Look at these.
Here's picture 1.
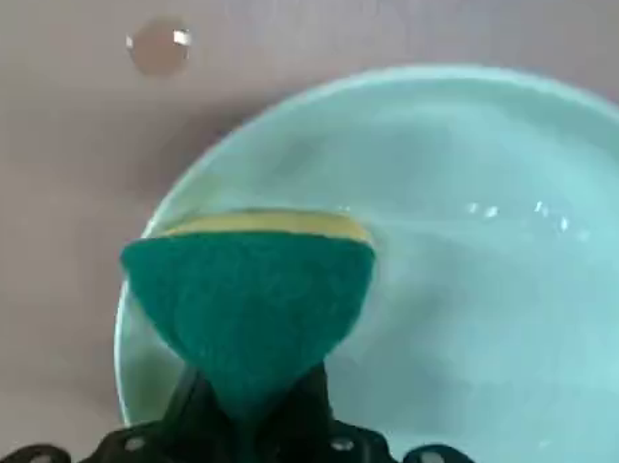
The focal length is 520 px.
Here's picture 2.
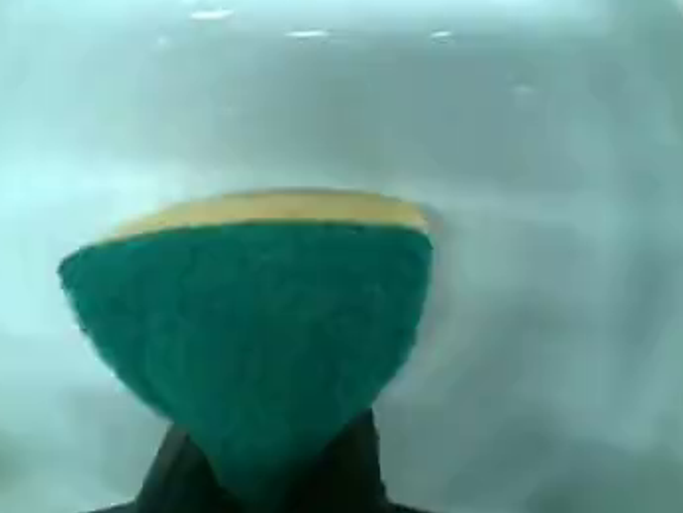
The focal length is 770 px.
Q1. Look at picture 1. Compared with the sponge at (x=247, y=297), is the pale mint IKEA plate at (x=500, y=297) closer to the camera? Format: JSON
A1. {"value": false}

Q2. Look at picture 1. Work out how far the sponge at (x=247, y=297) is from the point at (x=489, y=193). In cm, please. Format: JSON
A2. {"value_cm": 7.5}

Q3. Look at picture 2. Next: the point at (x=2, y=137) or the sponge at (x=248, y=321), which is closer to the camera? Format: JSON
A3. {"value": "sponge at (x=248, y=321)"}

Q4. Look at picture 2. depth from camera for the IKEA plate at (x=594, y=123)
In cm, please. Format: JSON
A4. {"value_cm": 14.1}

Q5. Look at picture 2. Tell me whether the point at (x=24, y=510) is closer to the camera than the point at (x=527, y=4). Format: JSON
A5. {"value": false}

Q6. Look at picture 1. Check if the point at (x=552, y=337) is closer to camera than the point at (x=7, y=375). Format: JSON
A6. {"value": true}

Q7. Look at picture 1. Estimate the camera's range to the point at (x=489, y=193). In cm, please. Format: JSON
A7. {"value_cm": 14.7}

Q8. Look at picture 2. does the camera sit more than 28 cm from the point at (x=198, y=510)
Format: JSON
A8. {"value": false}

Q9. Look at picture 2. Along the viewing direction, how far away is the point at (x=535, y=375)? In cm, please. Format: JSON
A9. {"value_cm": 16.0}

